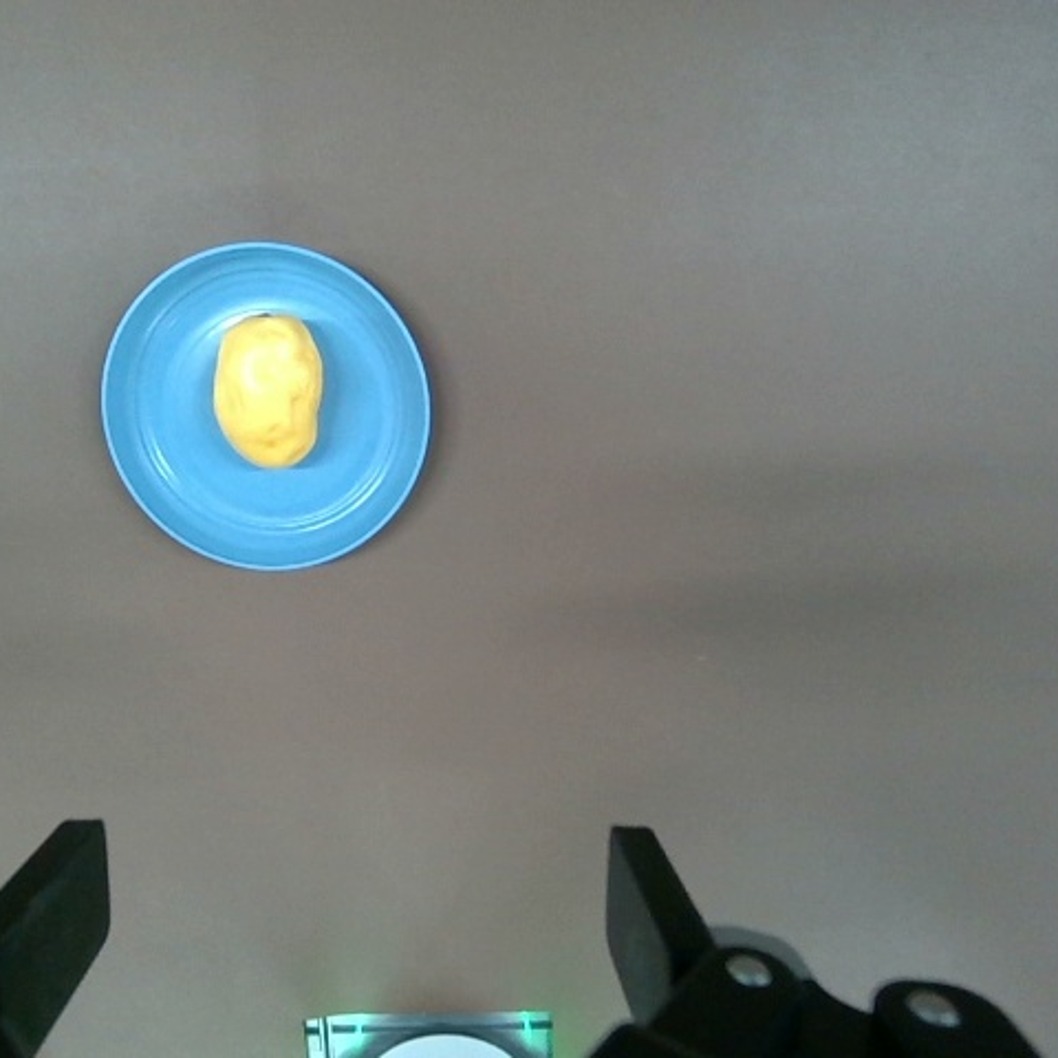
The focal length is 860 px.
I'm curious how wide the plate at (247, 516) is. [inches] Answer in a sentence.
The width of the plate at (247, 516) is 7.9 inches.
Depth of the plate at (247, 516) from the viewer? [inches] Answer in a sentence.
The plate at (247, 516) sits 21.6 inches from the camera.
